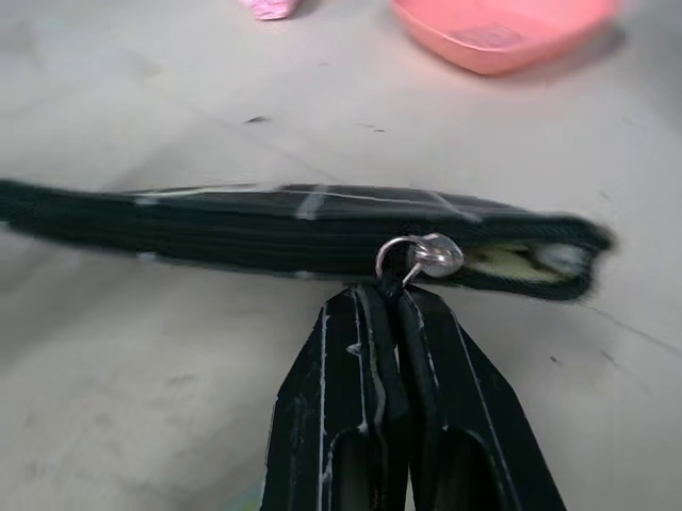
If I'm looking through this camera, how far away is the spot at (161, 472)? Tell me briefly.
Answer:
It's about 14.8 centimetres away.
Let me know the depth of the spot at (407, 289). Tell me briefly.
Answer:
About 8.6 centimetres from the camera.
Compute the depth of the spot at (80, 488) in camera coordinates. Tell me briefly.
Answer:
It's roughly 14.6 centimetres from the lens.
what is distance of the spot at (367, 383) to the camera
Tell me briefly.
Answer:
It's roughly 6.2 centimetres from the lens.
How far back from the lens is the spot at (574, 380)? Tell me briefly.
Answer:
I'd say 15.5 centimetres.
